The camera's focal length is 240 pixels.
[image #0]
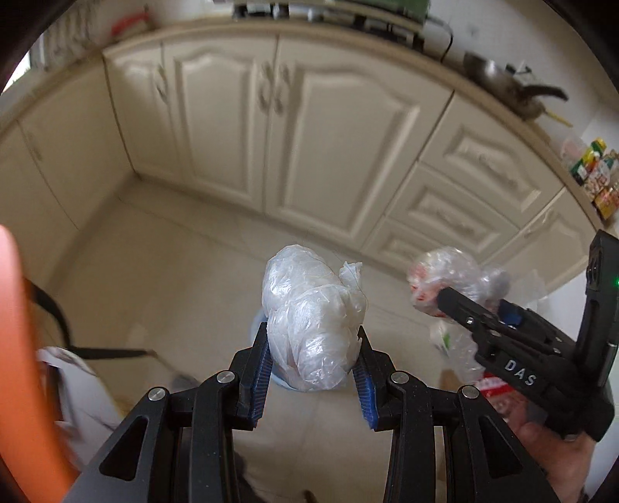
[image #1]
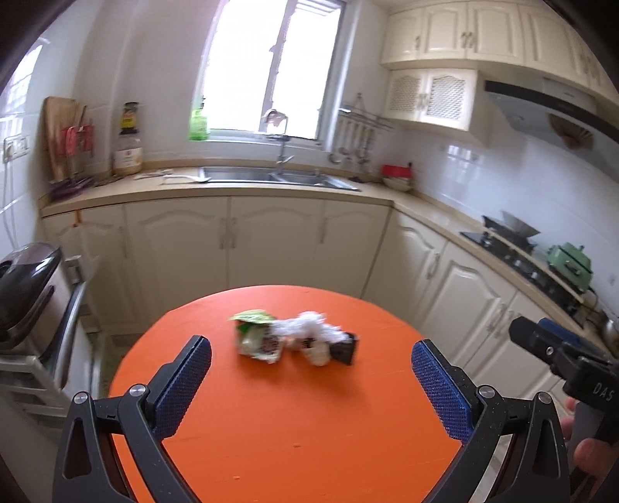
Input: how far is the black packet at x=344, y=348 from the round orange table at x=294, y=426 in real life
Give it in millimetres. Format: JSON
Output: {"result_mm": 146}
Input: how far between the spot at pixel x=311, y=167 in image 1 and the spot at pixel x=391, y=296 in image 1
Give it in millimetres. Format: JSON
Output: {"result_mm": 1074}
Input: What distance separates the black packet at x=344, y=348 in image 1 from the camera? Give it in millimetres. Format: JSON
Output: {"result_mm": 381}
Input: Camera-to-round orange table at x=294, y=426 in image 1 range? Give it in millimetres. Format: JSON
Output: {"result_mm": 291}
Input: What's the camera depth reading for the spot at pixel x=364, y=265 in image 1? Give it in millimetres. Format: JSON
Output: {"result_mm": 1648}
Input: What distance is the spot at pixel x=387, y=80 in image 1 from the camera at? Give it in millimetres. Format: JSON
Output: {"result_mm": 1534}
